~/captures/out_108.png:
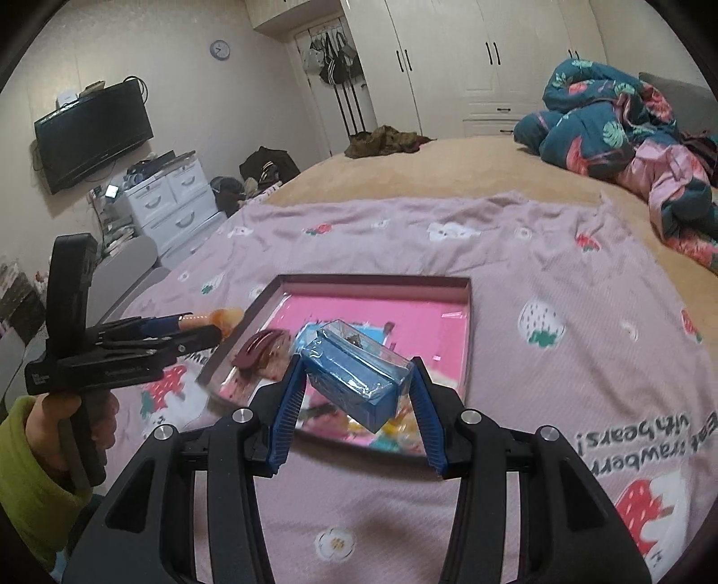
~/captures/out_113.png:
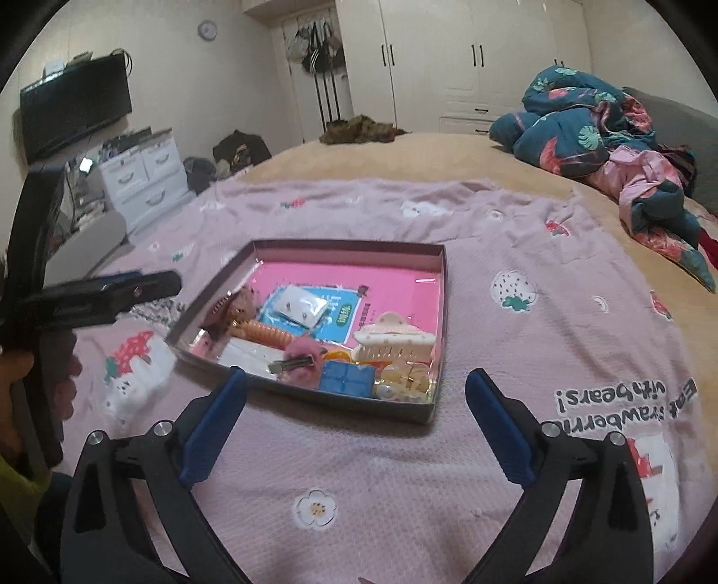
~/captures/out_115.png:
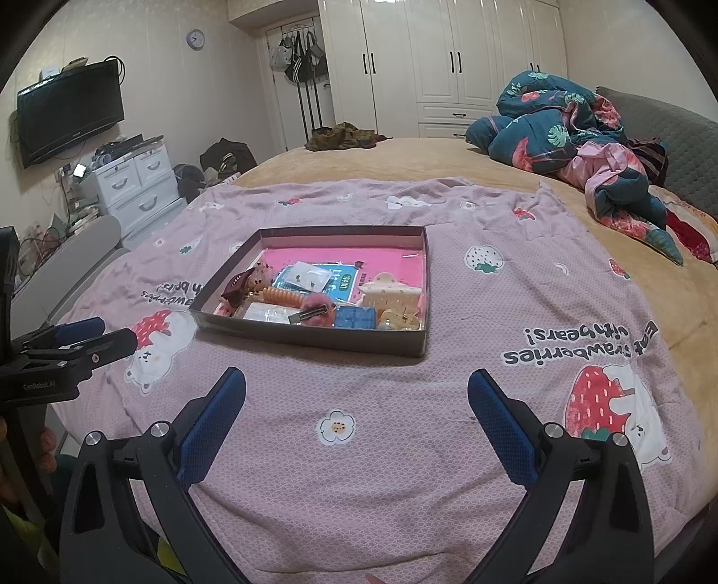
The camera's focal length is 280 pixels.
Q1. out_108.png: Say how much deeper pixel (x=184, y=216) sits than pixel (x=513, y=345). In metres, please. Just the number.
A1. 1.059

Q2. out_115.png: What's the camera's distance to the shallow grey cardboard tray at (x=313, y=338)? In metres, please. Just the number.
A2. 0.290

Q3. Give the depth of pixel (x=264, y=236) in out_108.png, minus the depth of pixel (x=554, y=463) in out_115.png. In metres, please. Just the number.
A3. 0.611

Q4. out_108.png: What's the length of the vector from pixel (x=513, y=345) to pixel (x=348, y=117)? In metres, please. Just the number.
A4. 3.341

